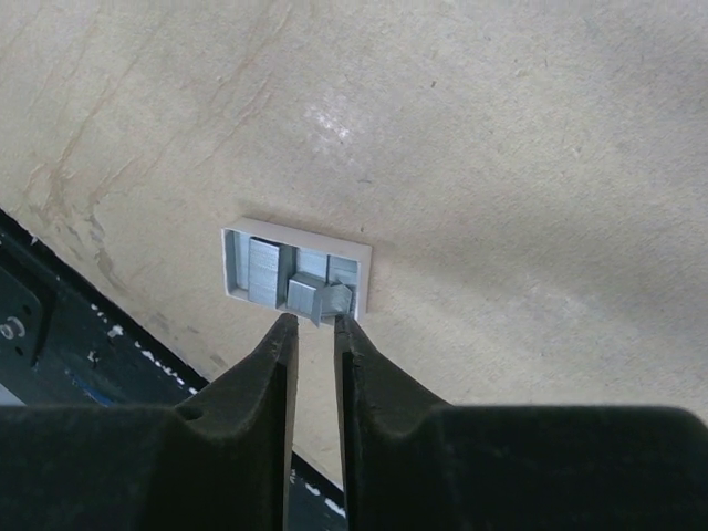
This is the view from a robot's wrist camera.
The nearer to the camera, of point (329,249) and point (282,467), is point (282,467).
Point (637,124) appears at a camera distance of 0.129 meters.
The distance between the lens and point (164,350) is 0.241 meters.
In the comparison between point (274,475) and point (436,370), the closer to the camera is point (274,475).
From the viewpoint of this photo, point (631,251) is 0.143 meters away.
